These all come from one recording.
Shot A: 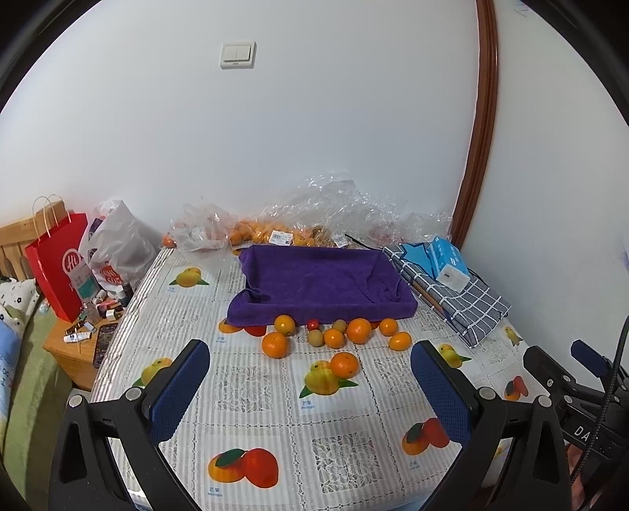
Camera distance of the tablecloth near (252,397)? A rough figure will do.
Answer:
29 cm
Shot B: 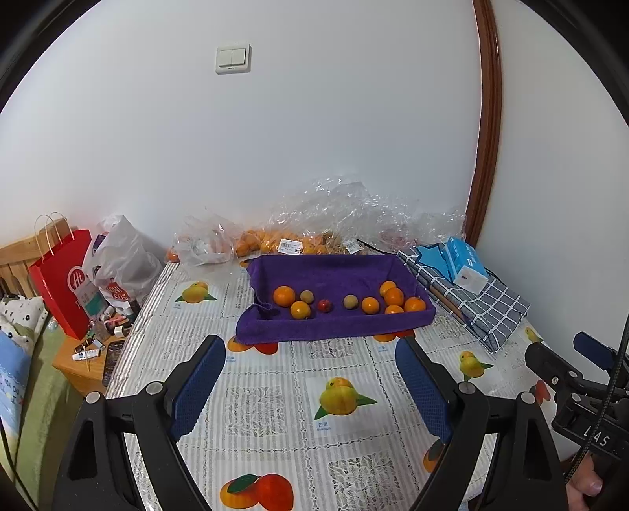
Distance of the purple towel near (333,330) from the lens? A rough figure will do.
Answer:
38 cm
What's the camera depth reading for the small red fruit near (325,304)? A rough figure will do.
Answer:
43 cm
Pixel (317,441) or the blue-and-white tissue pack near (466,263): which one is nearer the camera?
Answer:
pixel (317,441)
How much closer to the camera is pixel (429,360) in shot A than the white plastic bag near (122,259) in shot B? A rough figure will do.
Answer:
39 cm
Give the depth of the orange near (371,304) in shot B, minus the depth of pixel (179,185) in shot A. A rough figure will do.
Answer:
-16 cm
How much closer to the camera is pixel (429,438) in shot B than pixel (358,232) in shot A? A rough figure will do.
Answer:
43 cm
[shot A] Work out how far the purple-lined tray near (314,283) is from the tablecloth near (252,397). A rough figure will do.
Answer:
28 cm
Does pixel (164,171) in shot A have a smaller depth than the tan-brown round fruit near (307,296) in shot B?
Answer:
no
